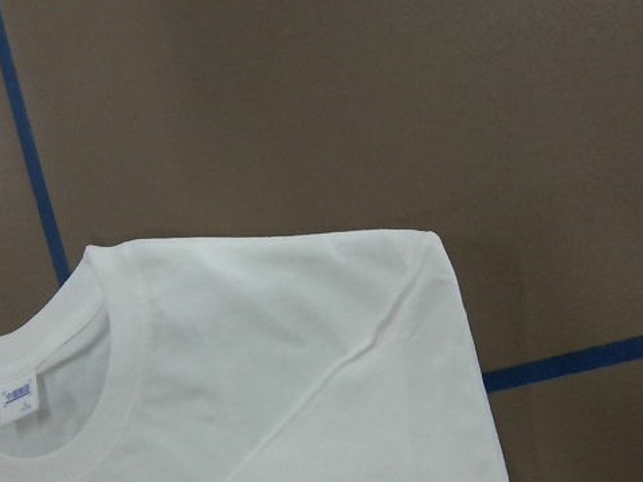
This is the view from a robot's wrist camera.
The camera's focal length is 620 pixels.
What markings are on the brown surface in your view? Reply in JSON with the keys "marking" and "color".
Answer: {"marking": "straight lines", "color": "blue"}
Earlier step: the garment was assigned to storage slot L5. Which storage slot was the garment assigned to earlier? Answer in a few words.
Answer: Slot L5
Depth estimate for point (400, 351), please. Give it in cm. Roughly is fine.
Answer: about 30 centimetres
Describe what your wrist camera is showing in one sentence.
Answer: A white T-shirt with a round collar lies on a flat brown surface that has dark blue stripes on it.
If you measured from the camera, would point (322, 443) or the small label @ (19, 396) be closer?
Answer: point (322, 443)
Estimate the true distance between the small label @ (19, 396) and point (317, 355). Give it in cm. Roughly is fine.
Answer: about 19 centimetres
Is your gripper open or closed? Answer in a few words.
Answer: Can't tell; gripper not visible.
